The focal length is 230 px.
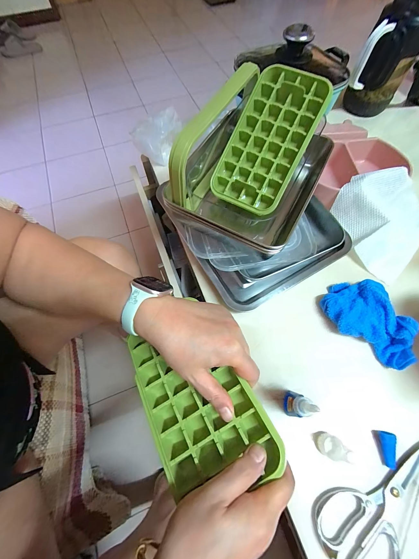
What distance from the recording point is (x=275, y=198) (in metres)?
0.347

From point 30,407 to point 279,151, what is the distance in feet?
1.790

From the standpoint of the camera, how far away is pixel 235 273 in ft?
1.323

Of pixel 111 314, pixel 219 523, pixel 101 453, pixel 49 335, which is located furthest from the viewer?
pixel 101 453

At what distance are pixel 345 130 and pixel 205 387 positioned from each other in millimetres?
615

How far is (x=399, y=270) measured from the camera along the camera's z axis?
41.8 cm

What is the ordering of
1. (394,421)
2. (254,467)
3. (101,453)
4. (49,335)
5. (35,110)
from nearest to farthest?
1. (254,467)
2. (394,421)
3. (49,335)
4. (101,453)
5. (35,110)

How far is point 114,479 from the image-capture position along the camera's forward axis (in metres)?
0.640

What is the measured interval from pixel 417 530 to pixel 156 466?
1.955 feet

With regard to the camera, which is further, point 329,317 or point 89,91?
point 89,91

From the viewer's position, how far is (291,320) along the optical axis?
0.374 m

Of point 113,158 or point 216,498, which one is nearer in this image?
point 216,498

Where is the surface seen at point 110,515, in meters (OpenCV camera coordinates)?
(-0.217, 0.513, 0.494)

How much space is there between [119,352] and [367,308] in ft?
2.370

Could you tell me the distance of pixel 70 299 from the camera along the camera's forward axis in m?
0.256

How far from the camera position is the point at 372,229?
415 mm

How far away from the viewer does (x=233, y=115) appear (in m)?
0.375

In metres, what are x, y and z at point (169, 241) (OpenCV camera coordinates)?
(-0.114, -0.108, 0.639)

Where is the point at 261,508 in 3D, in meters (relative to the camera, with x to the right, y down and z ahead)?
(0.042, 0.186, 0.184)

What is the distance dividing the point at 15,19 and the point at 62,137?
1145 millimetres

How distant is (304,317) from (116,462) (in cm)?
68.0

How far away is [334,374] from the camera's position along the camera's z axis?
35.0cm

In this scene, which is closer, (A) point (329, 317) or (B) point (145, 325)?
(B) point (145, 325)
